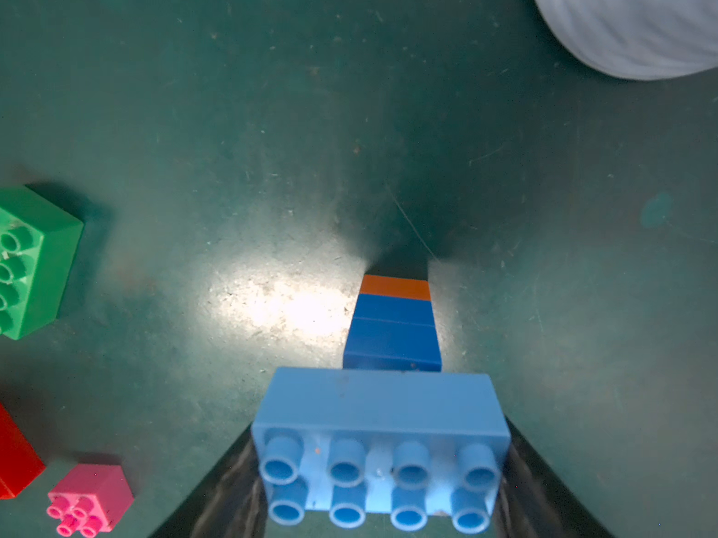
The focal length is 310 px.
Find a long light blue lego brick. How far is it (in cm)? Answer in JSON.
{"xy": [322, 408], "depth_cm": 8.1}
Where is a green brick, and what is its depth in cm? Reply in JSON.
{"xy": [16, 248], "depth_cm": 14.0}
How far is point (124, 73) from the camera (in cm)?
13.5
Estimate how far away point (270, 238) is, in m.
0.153
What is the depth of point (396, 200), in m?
0.142
